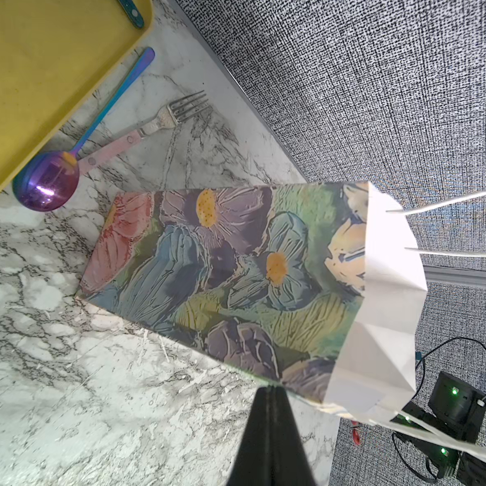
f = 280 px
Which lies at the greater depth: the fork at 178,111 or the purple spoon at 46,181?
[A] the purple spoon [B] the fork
[B]
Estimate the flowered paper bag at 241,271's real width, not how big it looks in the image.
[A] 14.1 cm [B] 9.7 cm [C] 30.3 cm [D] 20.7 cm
[B]
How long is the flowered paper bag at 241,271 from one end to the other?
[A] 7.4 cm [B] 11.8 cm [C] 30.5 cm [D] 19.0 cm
[C]
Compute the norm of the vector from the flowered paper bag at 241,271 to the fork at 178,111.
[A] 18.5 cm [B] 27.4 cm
[B]
